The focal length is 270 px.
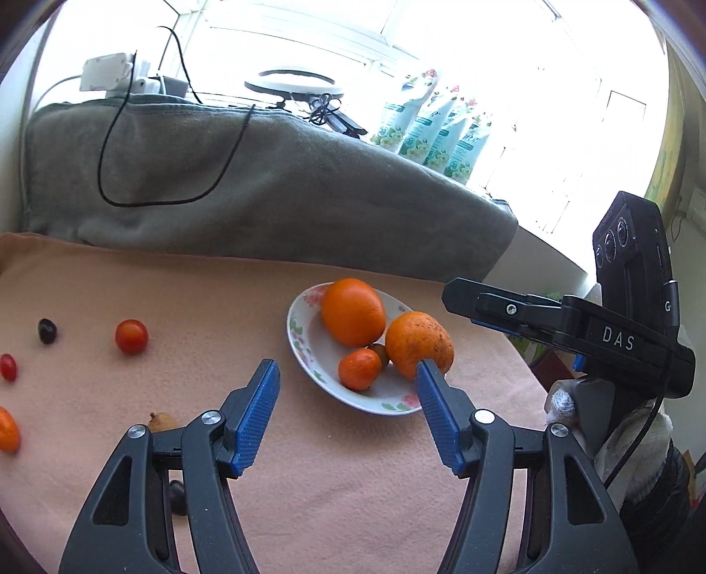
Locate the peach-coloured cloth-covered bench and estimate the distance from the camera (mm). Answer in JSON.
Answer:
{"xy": [309, 477], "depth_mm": 167}

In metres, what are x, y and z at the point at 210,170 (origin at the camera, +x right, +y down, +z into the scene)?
(-0.150, -0.133, 0.246)

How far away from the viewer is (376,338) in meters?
0.27

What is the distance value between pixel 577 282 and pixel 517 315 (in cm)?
95.9

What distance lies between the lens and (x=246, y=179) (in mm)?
264

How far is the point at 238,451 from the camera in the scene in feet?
0.21

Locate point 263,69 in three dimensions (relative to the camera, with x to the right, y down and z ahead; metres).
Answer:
(-0.212, -0.559, 0.478)

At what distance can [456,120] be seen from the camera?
46.3 cm

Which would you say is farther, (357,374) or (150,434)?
(357,374)

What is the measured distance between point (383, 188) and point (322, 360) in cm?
22.2

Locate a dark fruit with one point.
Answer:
(177, 497)

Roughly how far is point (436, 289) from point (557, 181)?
178.8 cm

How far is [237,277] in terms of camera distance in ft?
1.02

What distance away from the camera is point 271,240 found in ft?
1.05

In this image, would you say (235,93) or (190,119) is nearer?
(190,119)

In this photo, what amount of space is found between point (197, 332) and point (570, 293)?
1078mm

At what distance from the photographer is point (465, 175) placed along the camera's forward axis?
542 mm

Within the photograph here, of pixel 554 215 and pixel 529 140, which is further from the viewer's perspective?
pixel 554 215

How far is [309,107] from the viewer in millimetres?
401
